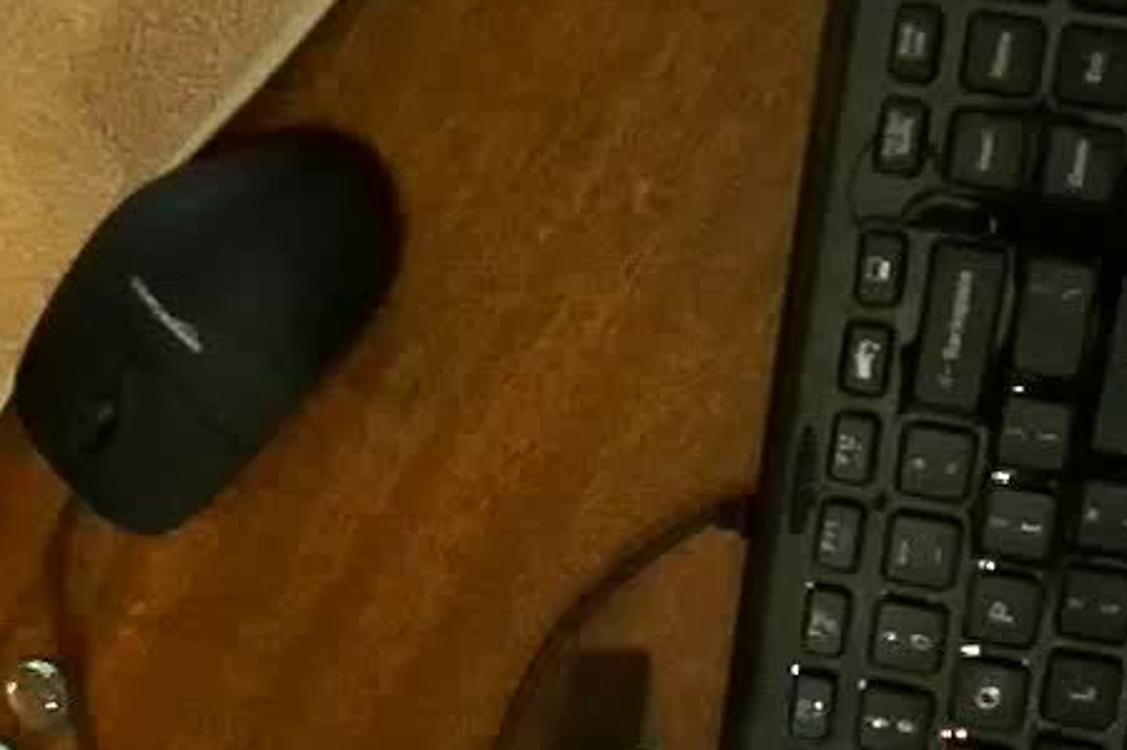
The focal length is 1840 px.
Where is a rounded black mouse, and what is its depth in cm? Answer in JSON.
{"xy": [209, 329], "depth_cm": 41.2}
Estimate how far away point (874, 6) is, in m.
0.374
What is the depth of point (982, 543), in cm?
38.5
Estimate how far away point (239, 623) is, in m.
0.450
